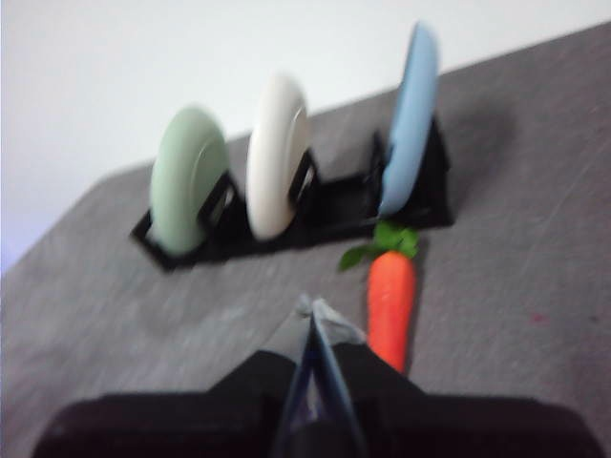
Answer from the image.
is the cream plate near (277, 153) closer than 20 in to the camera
yes
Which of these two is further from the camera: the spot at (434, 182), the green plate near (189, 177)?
green plate near (189, 177)
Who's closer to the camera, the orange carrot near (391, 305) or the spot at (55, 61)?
orange carrot near (391, 305)
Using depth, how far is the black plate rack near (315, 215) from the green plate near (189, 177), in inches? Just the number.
6.2
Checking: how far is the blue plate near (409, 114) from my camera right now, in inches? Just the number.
14.6
